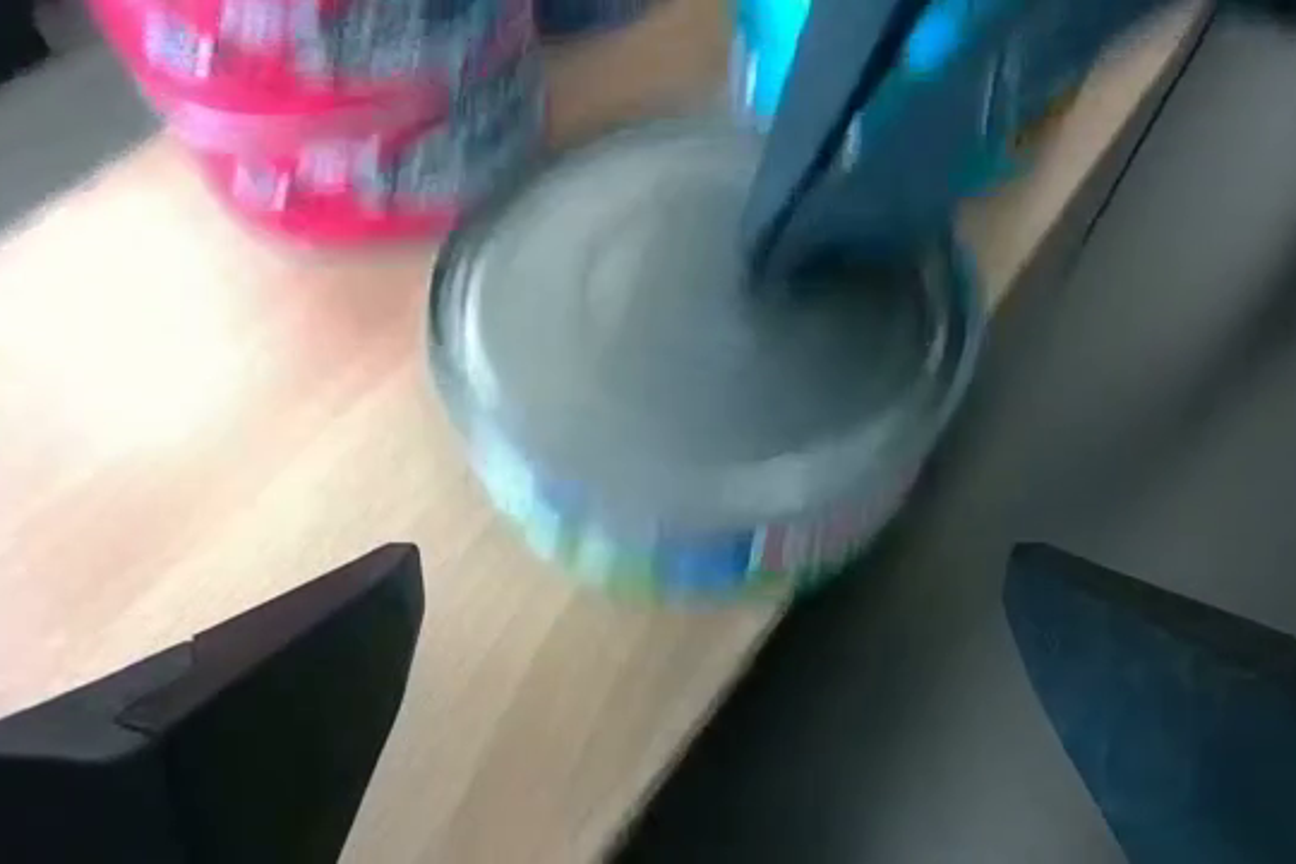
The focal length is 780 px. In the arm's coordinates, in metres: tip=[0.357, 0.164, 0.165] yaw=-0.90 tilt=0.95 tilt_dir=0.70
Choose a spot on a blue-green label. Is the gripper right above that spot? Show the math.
Blue-green label: at (666, 541)
Spot straight below the gripper: (715, 641)
Gap right in the image ≈ -0.007 m
Gap up in the image ≈ 0.013 m
Image right, in the arm's axes = (cos(yaw), sin(yaw)) = (cos(-0.90), sin(-0.90)) = (0.622, -0.783)
Image up, in the arm's axes = (-sin(yaw), cos(yaw)) = (0.783, 0.622)
Move = gap right × image right + gap up × image up = -0.007 × (0.622, -0.783) + 0.013 × (0.783, 0.622) = (0.006, 0.014) m
Goal = tip + move = (0.357, 0.164) + (0.006, 0.014) = (0.363, 0.178) m
Length of the move = √(0.006² + 0.014²) = 0.015 m
Lined up (within 0.02 m)? 0.015 < 0.02, so yes
